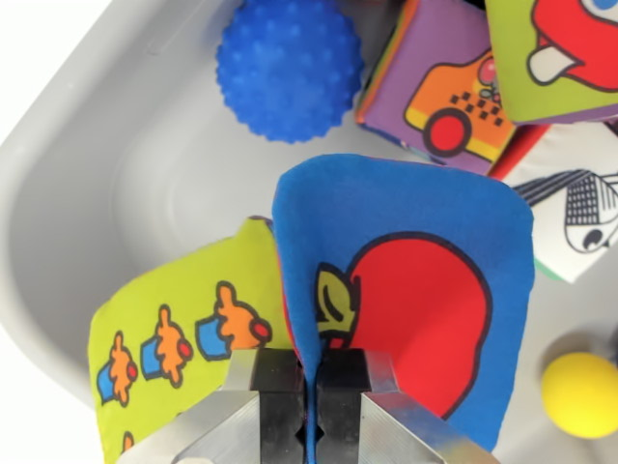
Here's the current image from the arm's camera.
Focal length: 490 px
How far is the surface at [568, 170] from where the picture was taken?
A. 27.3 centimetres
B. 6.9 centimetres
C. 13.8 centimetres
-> A
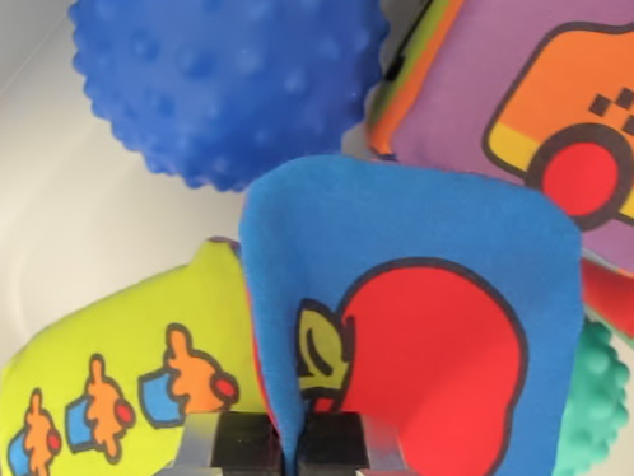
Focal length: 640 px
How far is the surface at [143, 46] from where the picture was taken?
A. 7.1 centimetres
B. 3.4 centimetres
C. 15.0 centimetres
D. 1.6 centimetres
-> C
